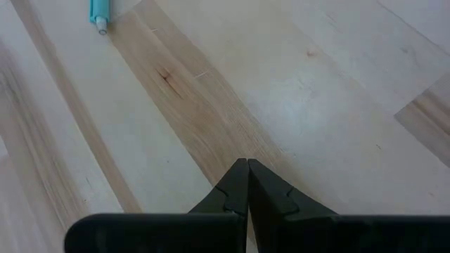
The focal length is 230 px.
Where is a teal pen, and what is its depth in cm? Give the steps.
Position in the image: (99, 13)
Endpoints: (89, 17), (109, 17)
Size in pixels = 109 - 89 = 20 px
Real size ~ 1.2 cm
Depth = focal length * real size / size in pixels = 230 * 1.2 / 20 = 13.8 cm
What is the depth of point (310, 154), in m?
0.111
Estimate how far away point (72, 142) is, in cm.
13.0
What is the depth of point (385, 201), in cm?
10.1
